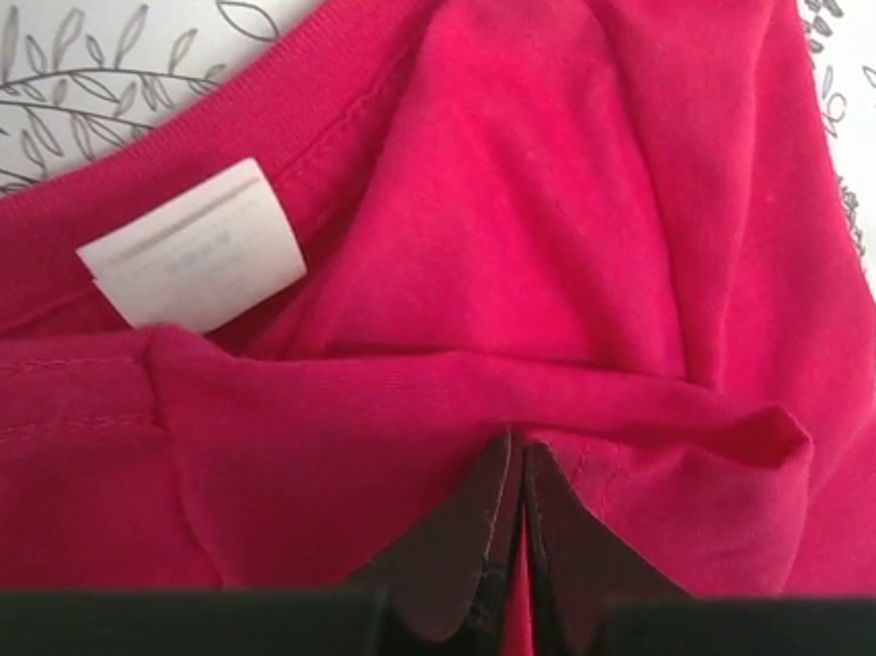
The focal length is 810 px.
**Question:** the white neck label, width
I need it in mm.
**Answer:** 26

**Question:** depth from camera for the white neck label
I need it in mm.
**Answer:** 108

